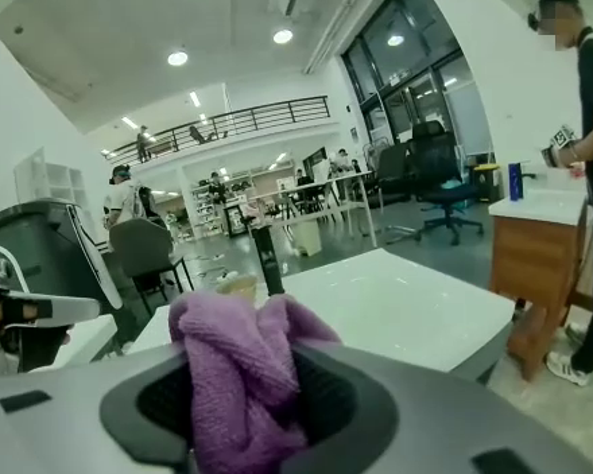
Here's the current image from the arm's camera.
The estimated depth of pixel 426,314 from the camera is 13 in.
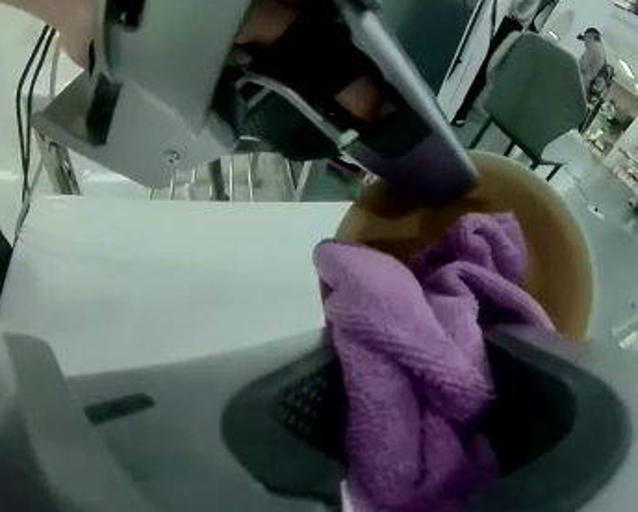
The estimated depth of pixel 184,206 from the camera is 11 in.
